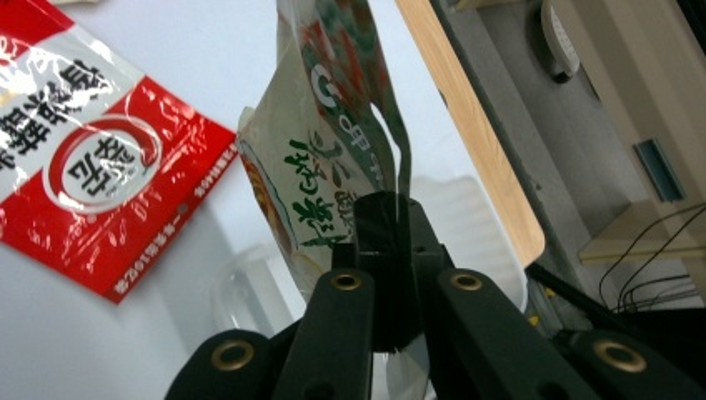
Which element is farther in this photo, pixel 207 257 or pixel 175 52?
pixel 175 52

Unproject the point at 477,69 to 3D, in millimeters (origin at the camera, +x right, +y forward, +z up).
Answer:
(510, 1475, 534)

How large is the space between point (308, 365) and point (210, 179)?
0.268 m

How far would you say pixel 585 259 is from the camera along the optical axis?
1.436m

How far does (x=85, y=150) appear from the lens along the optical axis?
0.872 ft

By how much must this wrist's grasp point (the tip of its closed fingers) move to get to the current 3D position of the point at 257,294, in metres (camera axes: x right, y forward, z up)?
(-0.086, 0.182, -0.070)

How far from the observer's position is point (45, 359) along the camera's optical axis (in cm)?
22.9

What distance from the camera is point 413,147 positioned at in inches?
16.24

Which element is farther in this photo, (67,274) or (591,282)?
(591,282)

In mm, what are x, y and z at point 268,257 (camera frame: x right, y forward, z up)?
(-71, 307, -49)

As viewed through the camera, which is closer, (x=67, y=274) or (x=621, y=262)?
(x=67, y=274)

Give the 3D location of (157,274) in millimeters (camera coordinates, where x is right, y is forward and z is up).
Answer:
(-145, 268, -55)

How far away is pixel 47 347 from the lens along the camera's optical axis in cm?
23.1

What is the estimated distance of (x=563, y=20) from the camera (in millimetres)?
1229

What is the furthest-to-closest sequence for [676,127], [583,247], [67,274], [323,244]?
1. [583,247]
2. [676,127]
3. [67,274]
4. [323,244]

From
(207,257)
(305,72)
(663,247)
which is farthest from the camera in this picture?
(663,247)

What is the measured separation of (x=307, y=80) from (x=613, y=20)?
1402mm

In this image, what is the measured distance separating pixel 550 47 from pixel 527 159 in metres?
0.605

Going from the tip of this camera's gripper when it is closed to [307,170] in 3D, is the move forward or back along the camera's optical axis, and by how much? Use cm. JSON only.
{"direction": "forward", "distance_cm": 4.3}

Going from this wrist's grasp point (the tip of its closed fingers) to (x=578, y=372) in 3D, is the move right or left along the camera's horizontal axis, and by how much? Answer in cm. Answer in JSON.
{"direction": "right", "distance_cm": 2.5}

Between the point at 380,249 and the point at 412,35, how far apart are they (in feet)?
1.550

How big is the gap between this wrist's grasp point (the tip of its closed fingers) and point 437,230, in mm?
271

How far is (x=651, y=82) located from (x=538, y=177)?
486 mm

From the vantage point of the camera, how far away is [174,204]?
0.909 ft

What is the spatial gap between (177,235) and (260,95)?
15.0cm

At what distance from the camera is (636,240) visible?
1232 mm

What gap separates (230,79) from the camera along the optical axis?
13.17 inches
